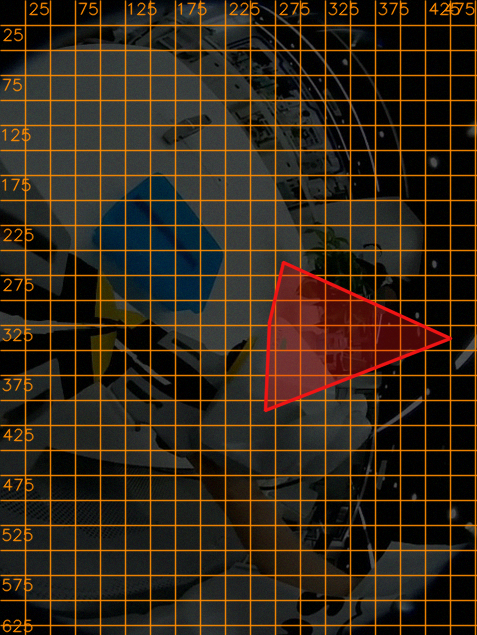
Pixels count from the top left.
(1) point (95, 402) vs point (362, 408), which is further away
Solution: point (95, 402)
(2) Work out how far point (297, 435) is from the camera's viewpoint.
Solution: approximately 0.063 metres
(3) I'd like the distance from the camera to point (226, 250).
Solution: approximately 0.431 metres
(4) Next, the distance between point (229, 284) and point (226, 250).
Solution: approximately 0.074 metres
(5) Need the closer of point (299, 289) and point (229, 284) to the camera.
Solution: point (229, 284)
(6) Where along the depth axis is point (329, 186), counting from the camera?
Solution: approximately 4.061 metres
